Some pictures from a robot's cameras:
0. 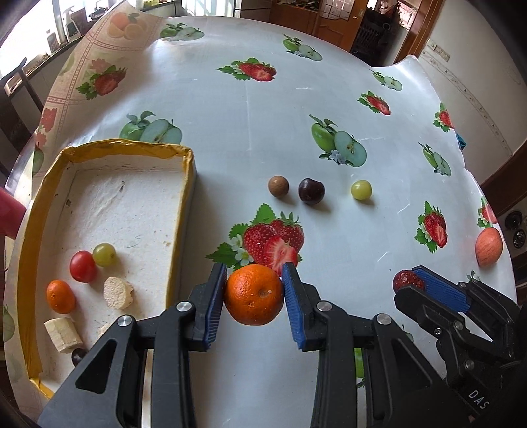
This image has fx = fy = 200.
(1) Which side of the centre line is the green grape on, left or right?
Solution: left
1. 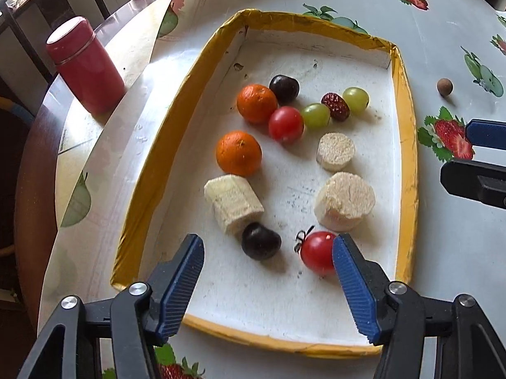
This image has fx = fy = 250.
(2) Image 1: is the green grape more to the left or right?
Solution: right
